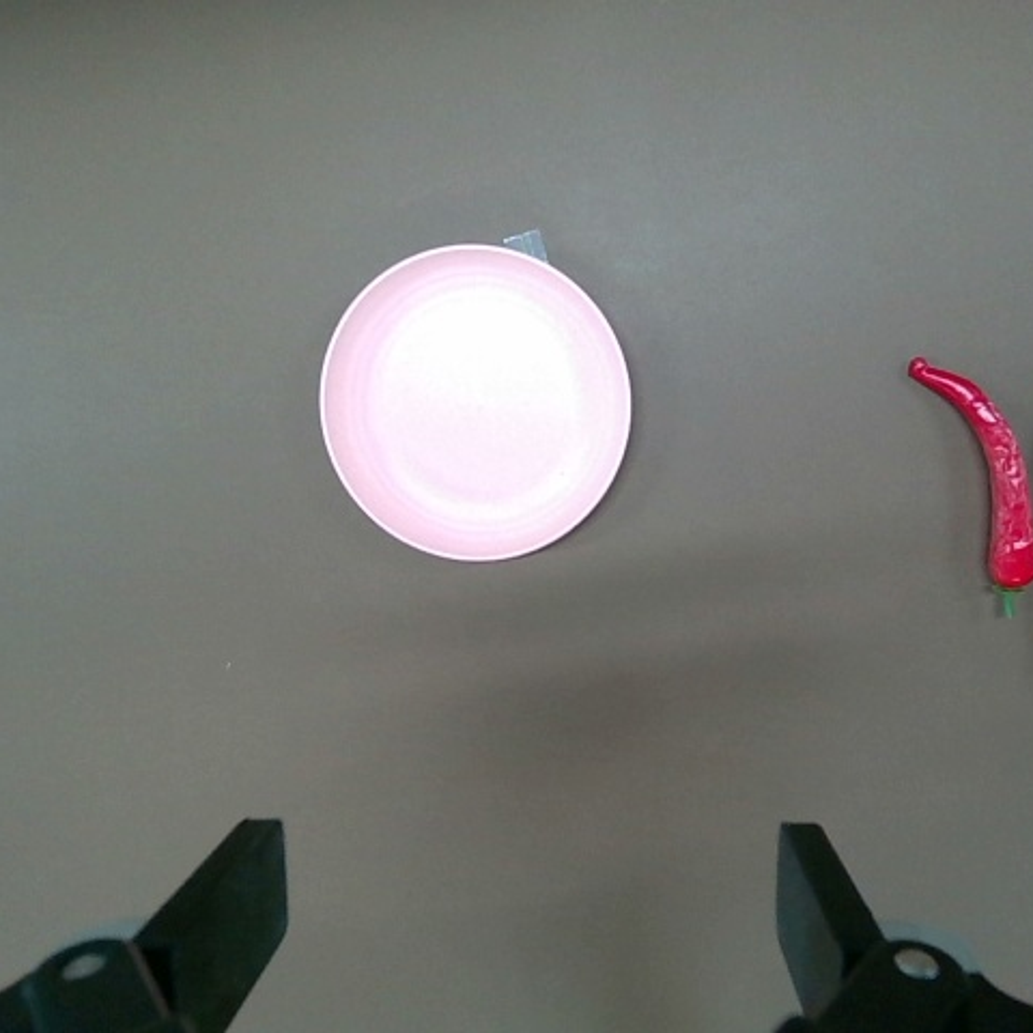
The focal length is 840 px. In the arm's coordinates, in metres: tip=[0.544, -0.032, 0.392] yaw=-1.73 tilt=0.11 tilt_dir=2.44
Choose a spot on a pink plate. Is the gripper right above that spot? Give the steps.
Pink plate: at (478, 401)
Going straight down, the gripper lands at: (606, 510)
Error right in the image ~ -0.083 m
Error up in the image ~ 0.074 m
Image right, in the arm's axes = (cos(yaw), sin(yaw)) = (cos(-1.73), sin(-1.73)) = (-0.159, -0.987)
Image up, in the arm's axes = (-sin(yaw), cos(yaw)) = (0.987, -0.159)
Move = error right * image right + error up * image up = -0.083 * (-0.159, -0.987) + 0.074 * (0.987, -0.159) = (0.086, 0.070) m
Goal = tip + move = (0.544, -0.032) + (0.086, 0.070) = (0.630, 0.038) m
Distance to move = sqrt(0.086**2 + 0.070**2) = 0.111 m
Lined up (within 0.02 m)? 0.111 >= 0.02, so no
